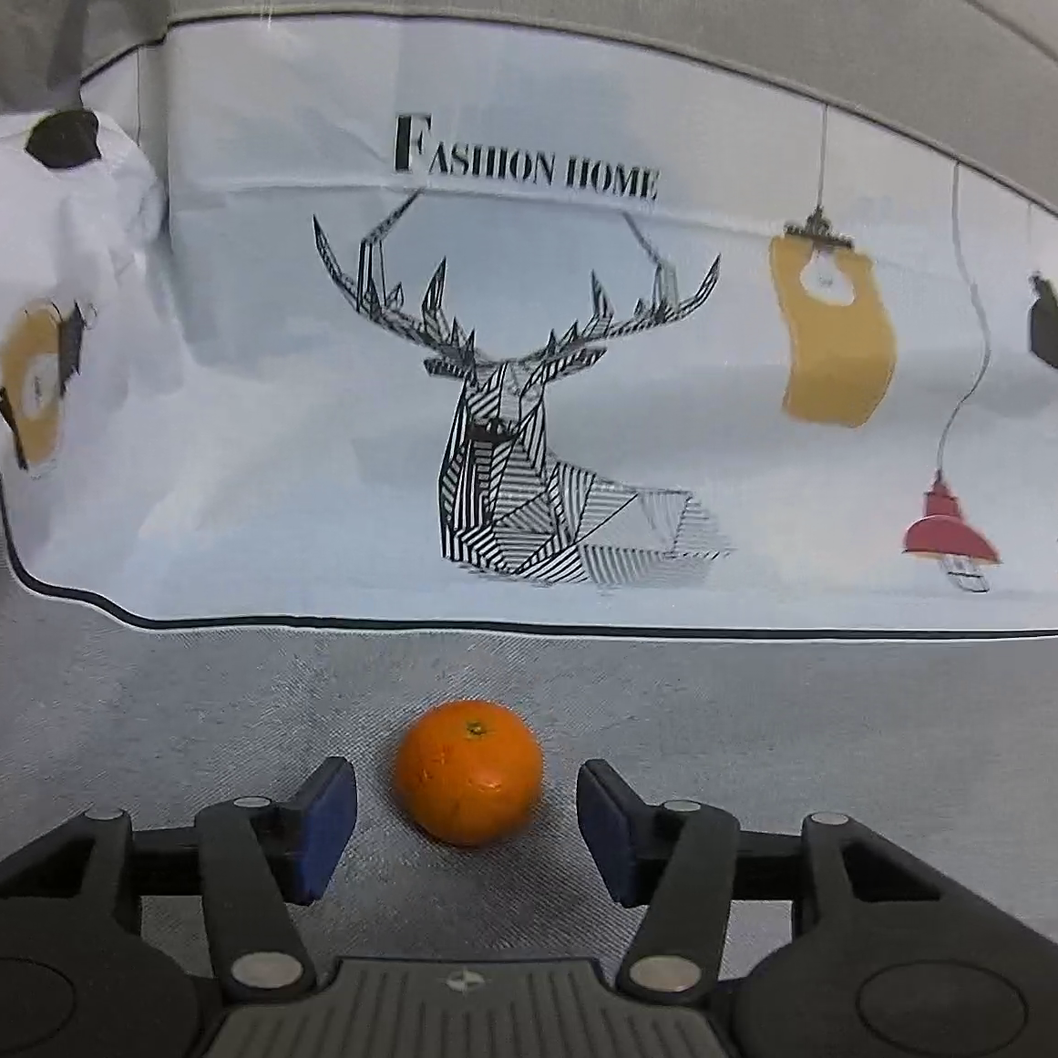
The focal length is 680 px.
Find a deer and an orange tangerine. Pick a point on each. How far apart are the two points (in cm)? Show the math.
Deer: at (527, 427), depth ≈ 27.1 cm
Orange tangerine: at (470, 771), depth ≈ 16.5 cm
Gap across the image ≈ 11.7 cm
Depth gap = 27.1 - 16.5 = 10.6 cm
Distance = √(gap across the image² + depth gap²) = √(11.7² + 10.6²) = 15.8 cm
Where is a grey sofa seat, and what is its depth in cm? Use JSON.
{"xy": [899, 729], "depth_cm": 21.6}
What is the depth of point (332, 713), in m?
0.202
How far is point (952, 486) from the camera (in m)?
0.309
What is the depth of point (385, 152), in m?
0.253
